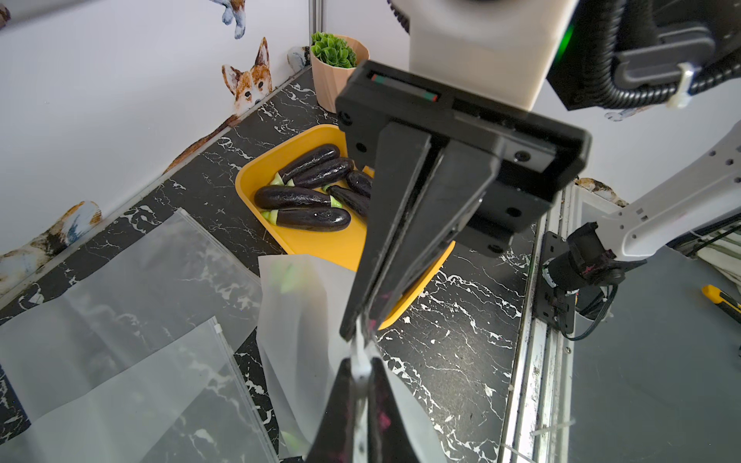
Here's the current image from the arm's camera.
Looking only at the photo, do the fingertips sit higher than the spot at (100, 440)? Yes.
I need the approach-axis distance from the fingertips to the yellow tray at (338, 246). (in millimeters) The yellow tray at (338, 246) is 343 mm ahead.
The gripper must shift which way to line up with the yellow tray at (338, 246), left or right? I'd say left.
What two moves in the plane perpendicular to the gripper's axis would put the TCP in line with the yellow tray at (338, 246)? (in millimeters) Shift 44 mm left and 158 mm down.
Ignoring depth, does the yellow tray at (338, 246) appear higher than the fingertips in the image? Yes.
